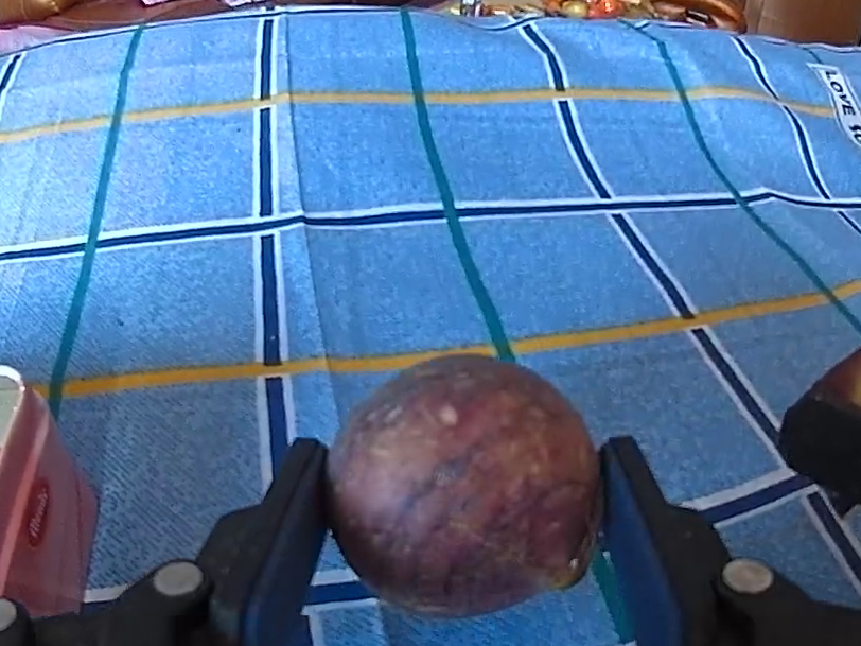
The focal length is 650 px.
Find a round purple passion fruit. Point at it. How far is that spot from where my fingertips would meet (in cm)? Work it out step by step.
Where the fingertips would meet: pixel (462, 457), depth ≈ 13.1 cm
Round purple passion fruit: pixel (467, 474), depth ≈ 9.6 cm
Forward = object depth - fingertip depth = 9.6 - 13.1 = -3.5 cm
Right of the fingertips ≈ 0.1 cm
Down from the fingertips ≈ -0.6 cm
Total distance = √(forward² + right² + down²) = √((-3.5)² + 0.1² + (-0.6)²) = 3.6 cm
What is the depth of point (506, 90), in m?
0.330
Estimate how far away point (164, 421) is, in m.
0.181
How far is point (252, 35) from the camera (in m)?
0.321
